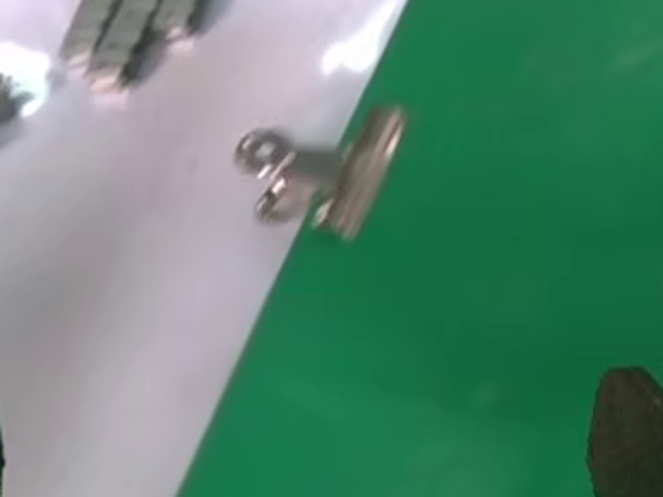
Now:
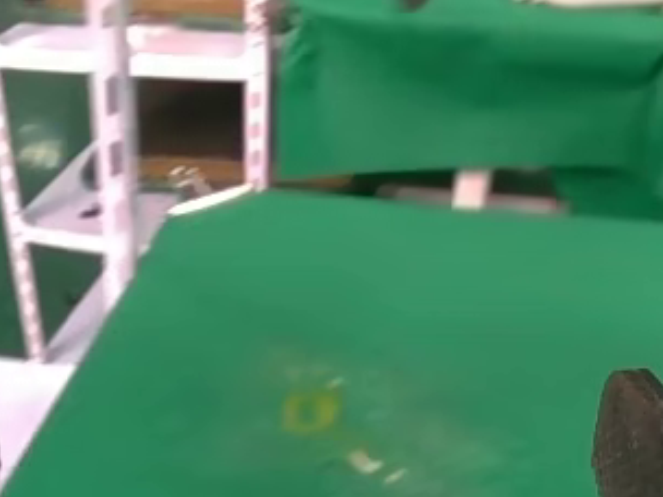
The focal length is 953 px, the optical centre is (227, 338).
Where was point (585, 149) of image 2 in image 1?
out of view
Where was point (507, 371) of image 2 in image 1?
out of view
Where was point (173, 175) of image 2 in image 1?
out of view
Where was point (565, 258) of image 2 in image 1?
out of view
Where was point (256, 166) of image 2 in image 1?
out of view
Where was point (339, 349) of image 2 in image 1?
out of view
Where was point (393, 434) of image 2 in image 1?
out of view
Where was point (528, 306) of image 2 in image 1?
out of view
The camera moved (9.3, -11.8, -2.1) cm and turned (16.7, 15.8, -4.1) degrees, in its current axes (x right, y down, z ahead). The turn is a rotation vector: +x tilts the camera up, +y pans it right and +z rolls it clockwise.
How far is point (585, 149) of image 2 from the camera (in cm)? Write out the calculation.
In image 1: out of view, so can't triangulate
Depth by eye ≈ 144.0 cm
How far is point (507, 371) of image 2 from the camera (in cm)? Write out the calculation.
In image 1: out of view, so can't triangulate
Depth by eye ≈ 62.9 cm
